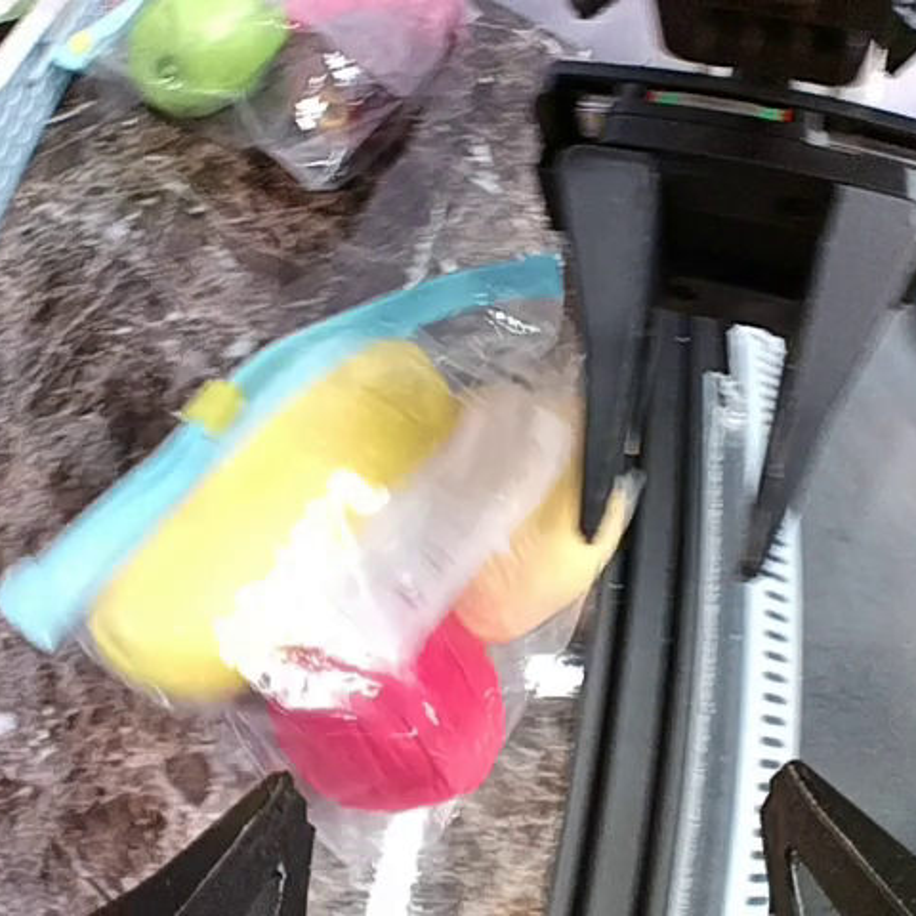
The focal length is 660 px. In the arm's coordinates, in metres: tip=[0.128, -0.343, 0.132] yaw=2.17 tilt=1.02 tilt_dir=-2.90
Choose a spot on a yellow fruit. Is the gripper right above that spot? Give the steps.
Yellow fruit: pixel (380, 411)
Spot straight below the gripper: (404, 802)
Gap right in the image ≈ -0.021 m
Gap up in the image ≈ 0.088 m
Image right, in the arm's axes = (cos(yaw), sin(yaw)) = (cos(2.17), sin(2.17)) = (-0.564, 0.826)
Image up, in the arm's axes = (-sin(yaw), cos(yaw)) = (-0.826, -0.564)
Move = gap right × image right + gap up × image up = -0.021 × (-0.564, 0.826) + 0.088 × (-0.826, -0.564) = (-0.061, -0.067) m
New position = tip + move = (0.128, -0.343) + (-0.061, -0.067) = (0.067, -0.410) m
Length of the move = √((-0.061)² + (-0.067)²) = 0.091 m
Lined up (within 0.02 m)? 0.091 ≥ 0.02, so no
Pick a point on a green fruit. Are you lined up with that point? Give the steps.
Green fruit: pixel (203, 56)
Spot straight below the gripper: (404, 802)
Gap right in the image ≈ -0.122 m
Gap up in the image ≈ 0.265 m
Image right, in the arm's axes = (cos(yaw), sin(yaw)) = (cos(2.17), sin(2.17)) = (-0.564, 0.826)
Image up, in the arm's axes = (-sin(yaw), cos(yaw)) = (-0.826, -0.564)
Move = gap right × image right + gap up × image up = -0.122 × (-0.564, 0.826) + 0.265 × (-0.826, -0.564) = (-0.150, -0.250) m
New position = tip + move = (0.128, -0.343) + (-0.150, -0.250) = (-0.022, -0.593) m
Length of the move = √((-0.150)² + (-0.250)²) = 0.292 m
Lined up (within 0.02 m)? 0.292 ≥ 0.02, so no
